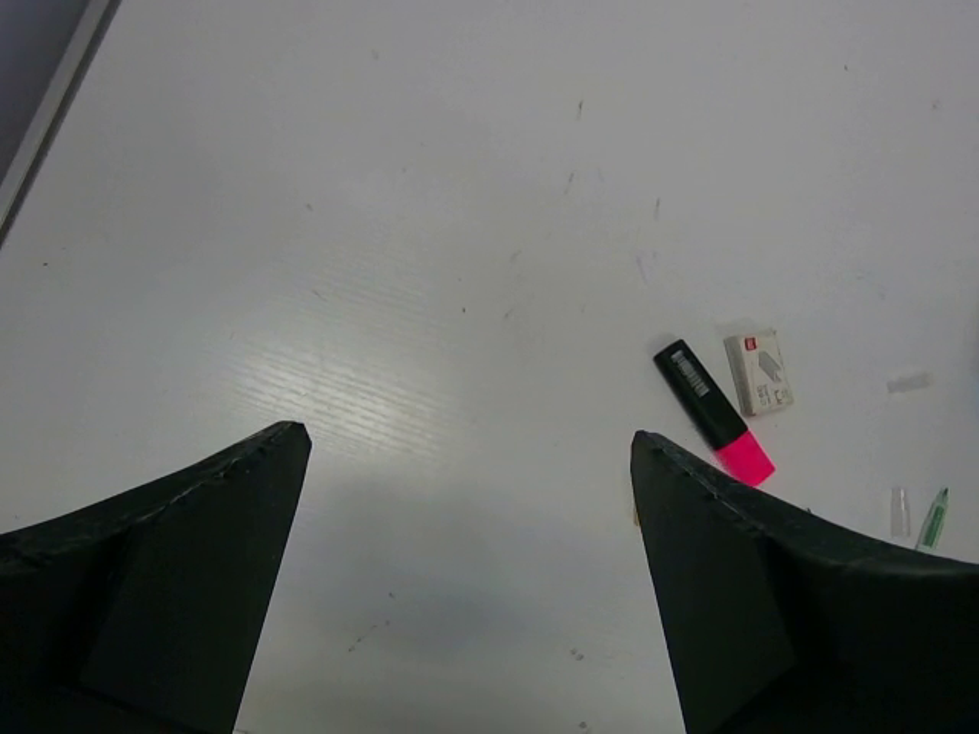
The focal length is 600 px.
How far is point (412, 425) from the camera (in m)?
0.363
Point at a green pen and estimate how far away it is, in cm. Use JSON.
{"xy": [933, 523], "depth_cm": 41.5}
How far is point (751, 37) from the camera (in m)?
0.449
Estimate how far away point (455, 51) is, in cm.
40.4
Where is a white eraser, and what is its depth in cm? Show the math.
Position in the image: (762, 389)
Opposite edges: (749, 333), (769, 412)
Span in pixels = sqrt((769 - 749)^2 + (412 - 333)^2) = 81 px
Physical span: about 5.3 cm
Depth = focal length * physical span / span in pixels = 600 * 5.3 / 81 = 39.3 cm
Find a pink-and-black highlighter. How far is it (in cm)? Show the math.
Position in the image: (695, 389)
Opposite edges: (666, 347), (761, 483)
Span in pixels = sqrt((761 - 666)^2 + (483 - 347)^2) = 166 px
Physical span: about 10.6 cm
Depth = focal length * physical span / span in pixels = 600 * 10.6 / 166 = 38.3 cm
